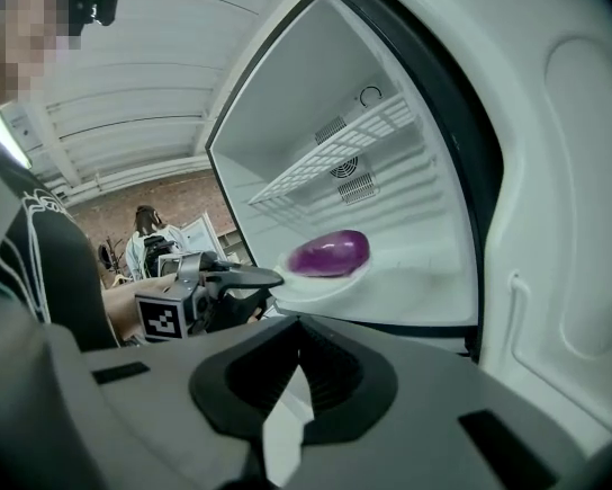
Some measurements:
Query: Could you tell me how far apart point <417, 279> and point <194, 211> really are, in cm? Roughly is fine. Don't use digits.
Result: Three hundred eleven centimetres
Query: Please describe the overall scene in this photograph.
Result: A gripper is positioned in front of an open refrigerator or freezer compartment with a white interior and a wire shelf. A shiny purple eggplant rests on a white plate at the compartment's opening, with another gripper device bearing a black-and-white square marker beside it. A person in dark clothing is at the left, and another person is visible in the background near a brick-coloured wall.
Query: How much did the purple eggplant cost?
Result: The price of the eggplant cannot be determined from the photo.
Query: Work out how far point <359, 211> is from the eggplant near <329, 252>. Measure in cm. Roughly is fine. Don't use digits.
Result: Twenty-six centimetres
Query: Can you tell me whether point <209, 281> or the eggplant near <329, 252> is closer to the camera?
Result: The eggplant near <329, 252>
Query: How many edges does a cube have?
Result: Twelve edges.
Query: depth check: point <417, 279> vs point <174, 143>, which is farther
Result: Point <174, 143>
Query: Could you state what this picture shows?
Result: The picture shows a purple eggplant on a white plate at the opening of a white refrigerator or freezer compartment, with gripper devices and people nearby.
